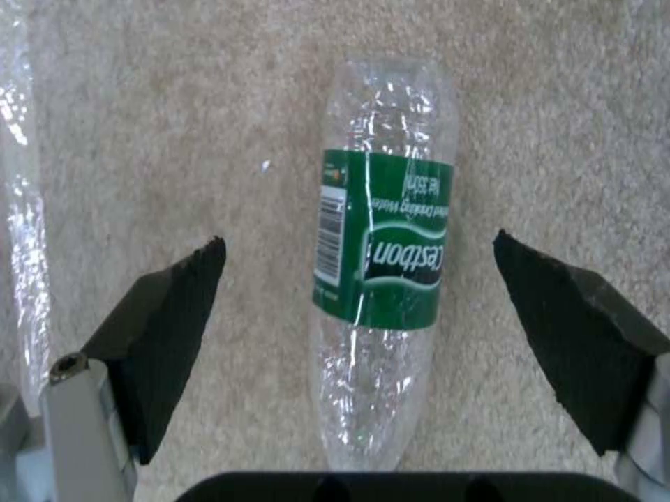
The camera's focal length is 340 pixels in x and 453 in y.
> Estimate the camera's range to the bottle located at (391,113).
13.8 centimeters
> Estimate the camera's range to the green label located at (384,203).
13.4 centimeters
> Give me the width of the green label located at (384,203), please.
5.4 centimeters
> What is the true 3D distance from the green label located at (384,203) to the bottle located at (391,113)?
2.8 centimeters
